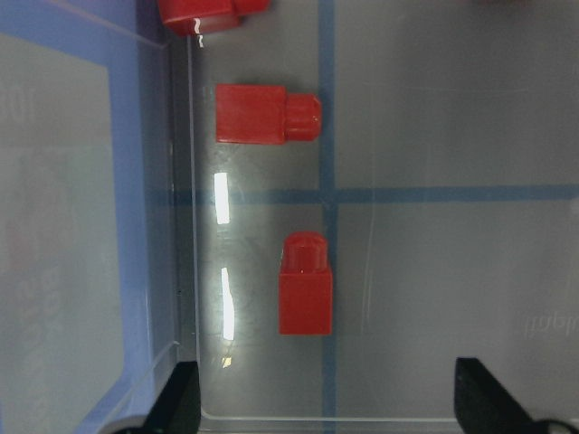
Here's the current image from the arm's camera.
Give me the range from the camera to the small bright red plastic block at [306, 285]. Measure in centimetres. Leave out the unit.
24.2

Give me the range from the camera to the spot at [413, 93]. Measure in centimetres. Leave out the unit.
25.8

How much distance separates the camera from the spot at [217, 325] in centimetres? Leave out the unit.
28.5

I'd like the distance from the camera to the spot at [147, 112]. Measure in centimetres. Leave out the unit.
23.5

